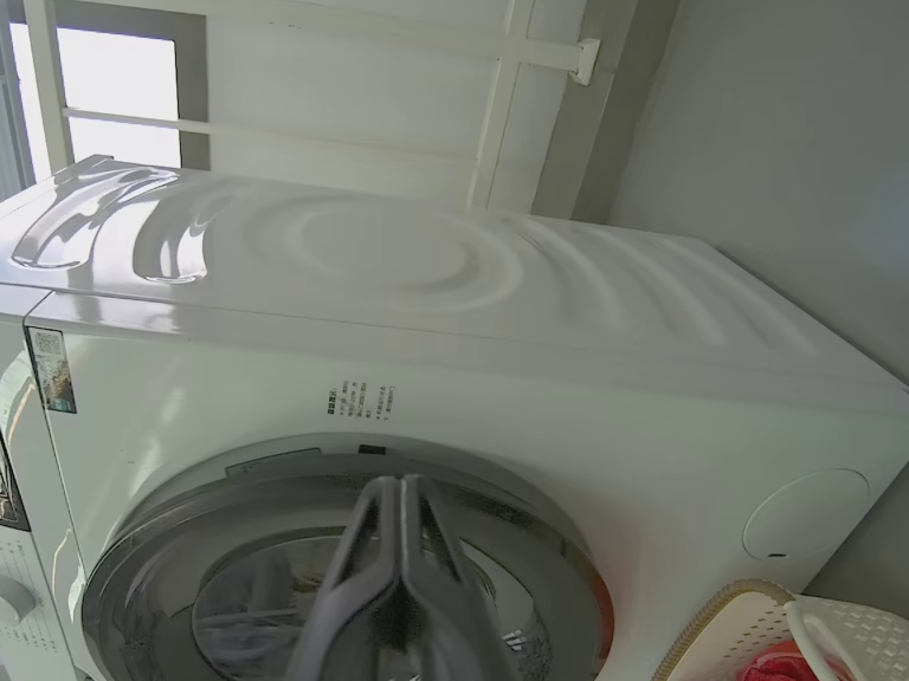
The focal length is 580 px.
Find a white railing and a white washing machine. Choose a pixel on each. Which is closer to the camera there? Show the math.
White railing: pixel (505, 44), depth ≈ 106.4 cm
White washing machine: pixel (189, 345), depth ≈ 39.8 cm
Compare the depths: 39.8 < 106.4
Closer to the camera: white washing machine
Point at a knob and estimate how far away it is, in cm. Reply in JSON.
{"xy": [0, 597], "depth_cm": 54.7}
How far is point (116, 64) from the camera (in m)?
1.167
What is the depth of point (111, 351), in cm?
40.4
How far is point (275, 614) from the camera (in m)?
0.568
